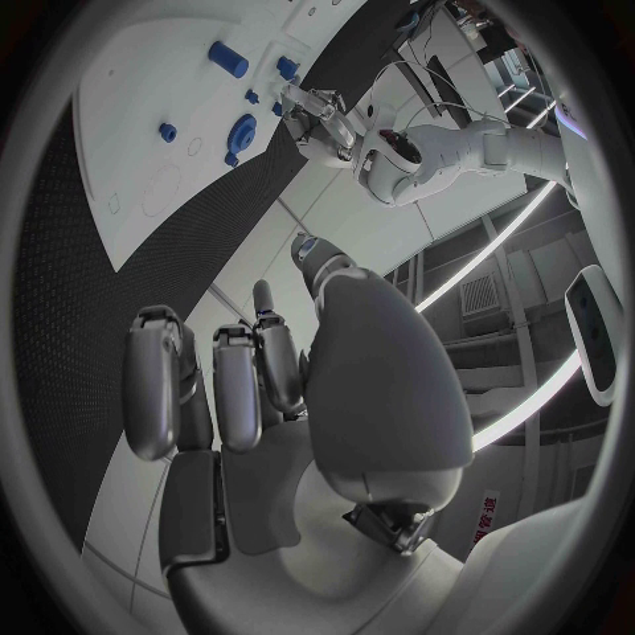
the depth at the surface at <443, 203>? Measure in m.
1.240 metres

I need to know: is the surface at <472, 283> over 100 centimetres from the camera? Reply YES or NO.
YES

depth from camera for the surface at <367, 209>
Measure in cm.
151.6 centimetres

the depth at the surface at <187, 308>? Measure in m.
0.663 metres

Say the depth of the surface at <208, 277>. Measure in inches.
28.4 inches

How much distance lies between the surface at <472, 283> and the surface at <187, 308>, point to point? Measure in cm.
325.7 centimetres

